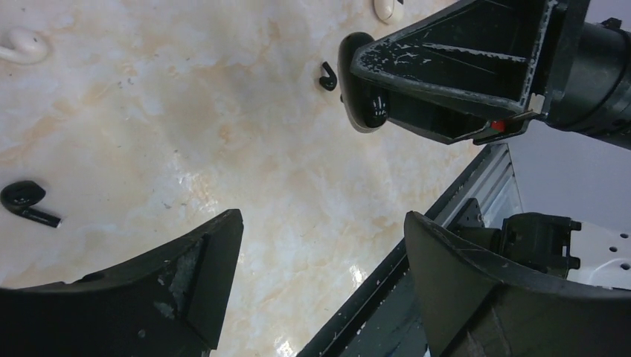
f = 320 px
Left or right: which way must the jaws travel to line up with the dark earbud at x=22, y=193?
left
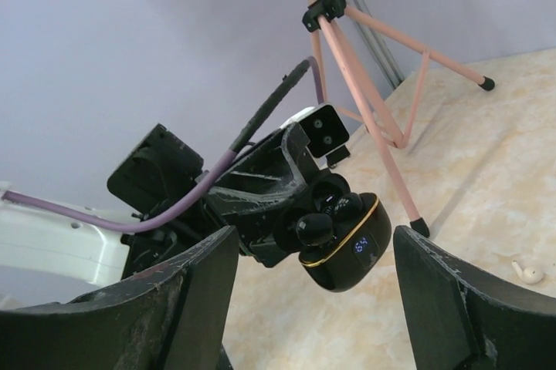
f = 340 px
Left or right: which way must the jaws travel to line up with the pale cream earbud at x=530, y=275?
right
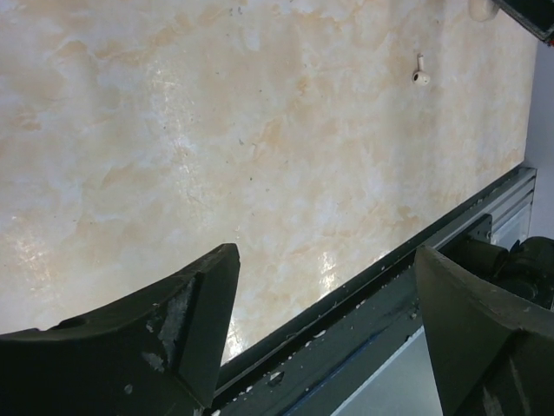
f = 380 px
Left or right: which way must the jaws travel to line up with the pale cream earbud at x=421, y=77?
right
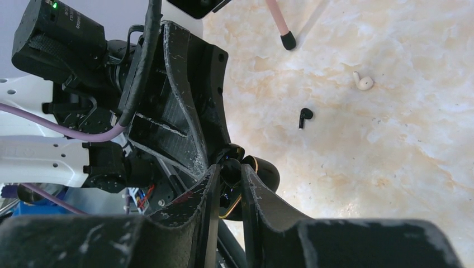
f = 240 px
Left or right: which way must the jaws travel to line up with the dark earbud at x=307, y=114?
right
